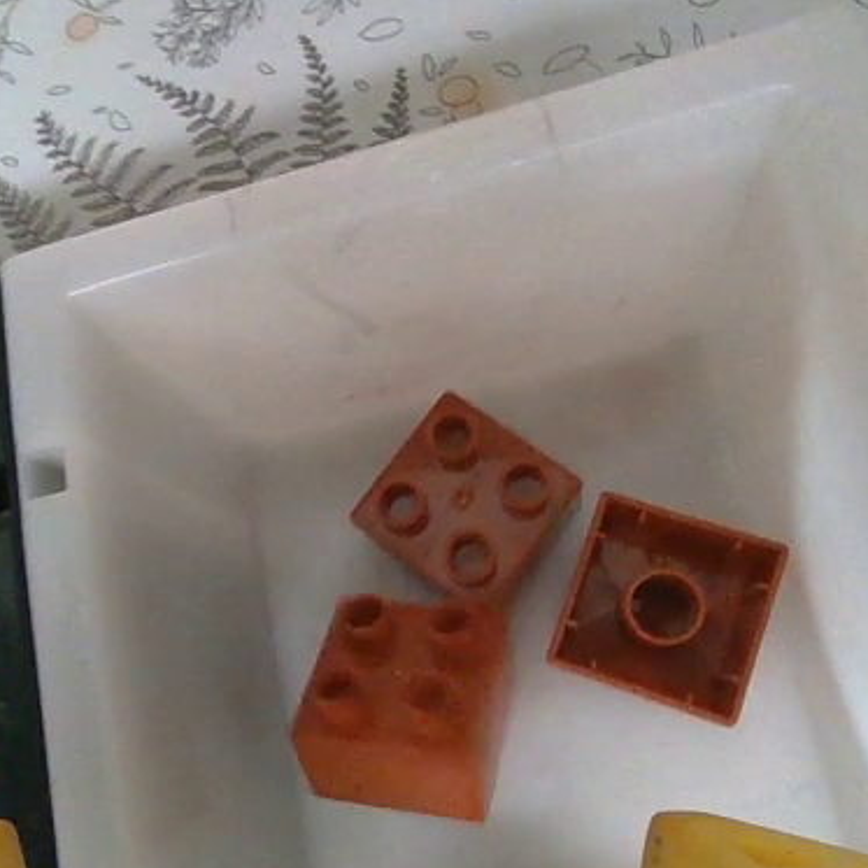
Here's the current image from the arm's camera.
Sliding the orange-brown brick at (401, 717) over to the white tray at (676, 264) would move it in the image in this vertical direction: up.
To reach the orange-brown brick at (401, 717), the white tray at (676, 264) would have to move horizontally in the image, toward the left.
